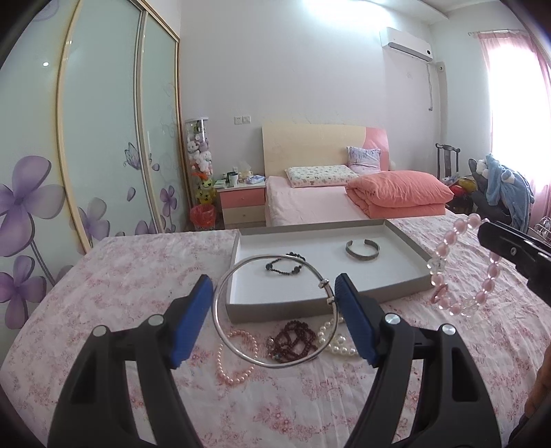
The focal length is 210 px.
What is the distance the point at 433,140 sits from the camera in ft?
7.366

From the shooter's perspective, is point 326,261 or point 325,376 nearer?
point 325,376

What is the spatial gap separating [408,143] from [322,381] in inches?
117.18

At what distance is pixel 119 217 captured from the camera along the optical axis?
1023 mm

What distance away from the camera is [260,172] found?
2.281 meters

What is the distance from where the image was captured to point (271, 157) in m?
2.143

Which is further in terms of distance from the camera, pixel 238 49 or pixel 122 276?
pixel 238 49

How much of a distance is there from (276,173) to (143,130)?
4.586ft

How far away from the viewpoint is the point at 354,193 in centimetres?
153.0

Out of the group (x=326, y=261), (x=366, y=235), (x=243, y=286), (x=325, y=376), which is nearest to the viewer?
(x=325, y=376)

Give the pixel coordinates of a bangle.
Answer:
(220, 321)

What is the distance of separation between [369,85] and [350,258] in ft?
8.337

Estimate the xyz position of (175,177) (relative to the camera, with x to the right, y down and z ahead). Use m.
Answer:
(-0.983, -0.468, 1.905)

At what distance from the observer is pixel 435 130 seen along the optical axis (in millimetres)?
2185

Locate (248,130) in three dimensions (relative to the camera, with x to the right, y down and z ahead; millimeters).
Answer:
(-278, -1008, 2088)

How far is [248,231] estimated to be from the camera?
420 millimetres

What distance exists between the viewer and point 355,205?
1444mm

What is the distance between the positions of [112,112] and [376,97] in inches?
103.63
